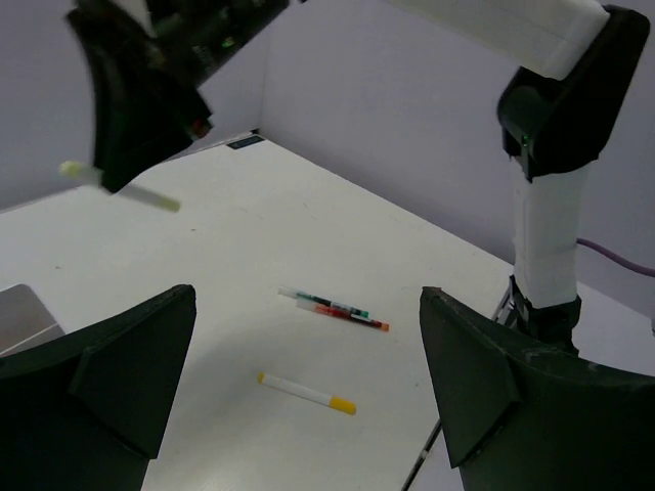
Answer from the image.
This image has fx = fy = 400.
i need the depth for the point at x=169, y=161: 0.850 m, roughly.
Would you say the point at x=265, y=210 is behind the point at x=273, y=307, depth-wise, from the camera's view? Yes
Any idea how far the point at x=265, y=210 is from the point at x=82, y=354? Around 0.703 m.
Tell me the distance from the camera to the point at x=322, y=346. I'd say 0.550 m.
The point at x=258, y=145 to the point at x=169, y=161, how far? The distance is about 0.227 m.
